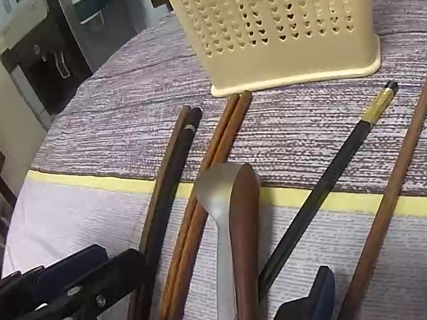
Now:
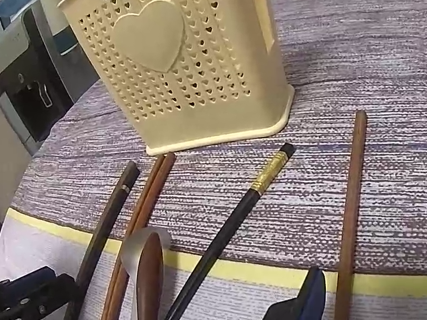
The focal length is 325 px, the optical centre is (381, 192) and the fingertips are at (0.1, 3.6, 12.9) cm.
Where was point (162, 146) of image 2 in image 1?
[234, 85]
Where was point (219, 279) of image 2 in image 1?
[337, 212]
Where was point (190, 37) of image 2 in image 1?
out of view
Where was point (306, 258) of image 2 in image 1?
out of view
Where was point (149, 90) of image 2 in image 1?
[233, 20]
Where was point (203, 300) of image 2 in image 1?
[318, 236]
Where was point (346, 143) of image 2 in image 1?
out of view
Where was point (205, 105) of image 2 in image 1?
[298, 39]
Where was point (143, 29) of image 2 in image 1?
out of view
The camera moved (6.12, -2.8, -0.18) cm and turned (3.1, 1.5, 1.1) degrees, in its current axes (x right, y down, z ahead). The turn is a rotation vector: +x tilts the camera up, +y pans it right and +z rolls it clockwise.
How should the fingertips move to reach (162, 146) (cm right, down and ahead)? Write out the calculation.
Same point in image 1: (234, 85)
Lens distortion: too large to triangulate
Estimated depth ~ 22.0 cm
Right of the camera ~ -18.0 cm
Down from the camera ~ -3.8 cm
Offset = (right, down, depth) - fingertips = (-18.0, -3.8, 22.0) - (0.1, 3.6, 12.9) = (-18.1, -7.4, 9.1) cm
Would closing now pinch that exact spot? no
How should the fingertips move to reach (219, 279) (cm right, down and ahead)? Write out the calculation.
Same point in image 1: (337, 212)
Lens distortion: too large to triangulate
Estimated depth ~ 15.2 cm
Right of the camera ~ -8.6 cm
Down from the camera ~ 4.6 cm
Offset = (right, down, depth) - fingertips = (-8.6, 4.6, 15.2) - (0.1, 3.6, 12.9) = (-8.7, 1.0, 2.3) cm
Would closing now pinch that exact spot? no
